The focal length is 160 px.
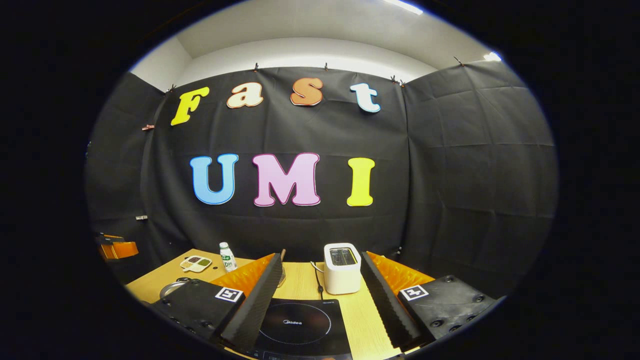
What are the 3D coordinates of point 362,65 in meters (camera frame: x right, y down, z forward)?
(0.416, -1.331, 1.148)

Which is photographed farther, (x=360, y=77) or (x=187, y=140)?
(x=360, y=77)

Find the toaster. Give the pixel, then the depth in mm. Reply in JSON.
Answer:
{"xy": [342, 268], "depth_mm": 463}

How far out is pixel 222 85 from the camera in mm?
811

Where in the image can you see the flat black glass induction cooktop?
(301,324)

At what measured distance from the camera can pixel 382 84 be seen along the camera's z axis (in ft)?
3.49

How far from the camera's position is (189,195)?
0.76 metres

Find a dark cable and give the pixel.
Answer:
(319, 279)

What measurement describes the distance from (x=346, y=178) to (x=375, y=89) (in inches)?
34.88

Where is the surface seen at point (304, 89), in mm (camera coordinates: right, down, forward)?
(-111, -737, 933)

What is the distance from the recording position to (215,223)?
811 mm

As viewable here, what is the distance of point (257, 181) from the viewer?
2.872 ft

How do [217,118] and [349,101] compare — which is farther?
[349,101]

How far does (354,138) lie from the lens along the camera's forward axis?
995 millimetres

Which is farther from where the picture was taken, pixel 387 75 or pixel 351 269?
pixel 387 75

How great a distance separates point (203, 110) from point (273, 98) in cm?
51.4

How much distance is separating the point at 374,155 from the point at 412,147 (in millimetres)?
338

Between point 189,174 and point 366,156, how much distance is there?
1.15 metres

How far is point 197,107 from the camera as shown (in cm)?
76.3

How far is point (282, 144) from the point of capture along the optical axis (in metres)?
0.90
